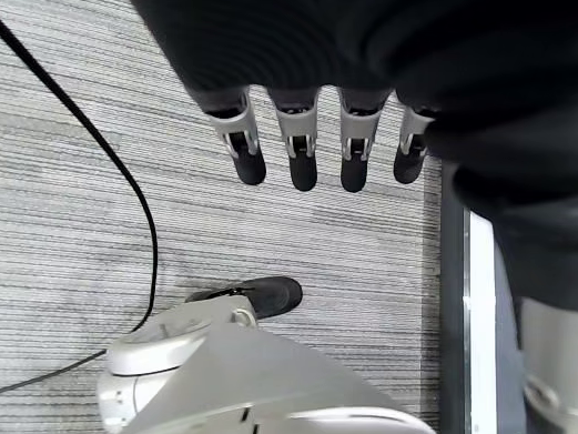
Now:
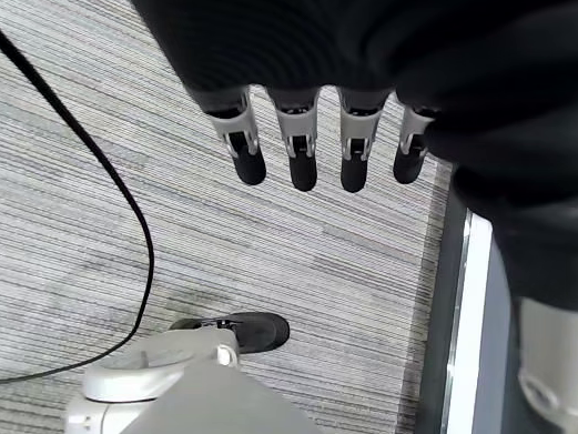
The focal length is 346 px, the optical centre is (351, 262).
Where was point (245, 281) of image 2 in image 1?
[248, 246]
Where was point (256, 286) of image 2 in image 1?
[260, 250]
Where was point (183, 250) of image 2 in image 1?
[179, 225]
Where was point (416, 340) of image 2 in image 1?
[429, 275]
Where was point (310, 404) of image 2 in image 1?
[334, 353]
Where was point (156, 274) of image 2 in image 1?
[160, 254]
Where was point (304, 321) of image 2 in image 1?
[314, 276]
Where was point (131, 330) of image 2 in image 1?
[146, 311]
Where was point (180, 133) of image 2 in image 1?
[147, 104]
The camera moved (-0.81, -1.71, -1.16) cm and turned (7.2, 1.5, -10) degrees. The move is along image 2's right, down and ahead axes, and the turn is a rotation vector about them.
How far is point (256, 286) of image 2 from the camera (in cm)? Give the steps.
Same point in image 1: (260, 250)
Lens distortion: small
Corrected for the turn = (260, 250) rotated by (-7.2, -1.5, 10) degrees = (250, 277)
Parallax in y = 277 − 286 = -9 px, too small to triangulate
Estimated depth ≈ 61.0 cm
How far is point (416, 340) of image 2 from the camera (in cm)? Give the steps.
Same point in image 1: (429, 275)
Lens distortion: small
Corrected for the turn = (429, 275) rotated by (-7.2, -1.5, 10) degrees = (413, 331)
Parallax in y = 331 − 340 = -9 px, too small to triangulate
Estimated depth ≈ 71.0 cm
